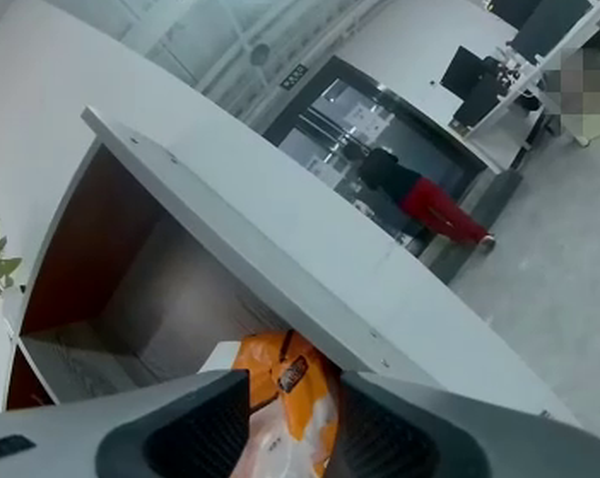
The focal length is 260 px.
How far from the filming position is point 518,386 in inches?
9.24

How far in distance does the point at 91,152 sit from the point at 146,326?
0.237 meters

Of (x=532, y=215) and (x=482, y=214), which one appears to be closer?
(x=532, y=215)

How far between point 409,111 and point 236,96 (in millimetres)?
2089

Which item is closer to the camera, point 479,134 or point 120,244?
point 120,244

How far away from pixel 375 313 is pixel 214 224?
0.188 meters

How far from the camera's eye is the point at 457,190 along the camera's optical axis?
2.844 metres

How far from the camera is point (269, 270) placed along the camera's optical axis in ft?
0.559

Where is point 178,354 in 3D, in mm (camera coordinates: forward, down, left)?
(302, 151, 158)

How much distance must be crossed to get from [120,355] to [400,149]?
10.864ft

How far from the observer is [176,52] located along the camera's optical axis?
1.570 m

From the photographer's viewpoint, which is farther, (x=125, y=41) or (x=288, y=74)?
(x=288, y=74)

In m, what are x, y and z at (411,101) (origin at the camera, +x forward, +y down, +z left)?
(2.908, -1.744, -1.403)

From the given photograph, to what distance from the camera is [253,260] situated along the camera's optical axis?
0.162 meters

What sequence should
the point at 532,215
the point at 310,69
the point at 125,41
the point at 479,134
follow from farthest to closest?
the point at 310,69, the point at 479,134, the point at 532,215, the point at 125,41

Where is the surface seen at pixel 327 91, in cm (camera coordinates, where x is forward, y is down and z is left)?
(310.5, -193.2, -35.8)

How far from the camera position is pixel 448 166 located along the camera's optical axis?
286.1 centimetres

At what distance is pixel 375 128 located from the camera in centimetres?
301.9

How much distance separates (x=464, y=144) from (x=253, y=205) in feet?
11.307

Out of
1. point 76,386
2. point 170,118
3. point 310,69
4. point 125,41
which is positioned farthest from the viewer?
point 310,69

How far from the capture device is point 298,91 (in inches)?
122.21

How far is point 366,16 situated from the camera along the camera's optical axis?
289.2 cm

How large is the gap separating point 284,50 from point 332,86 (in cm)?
81.6
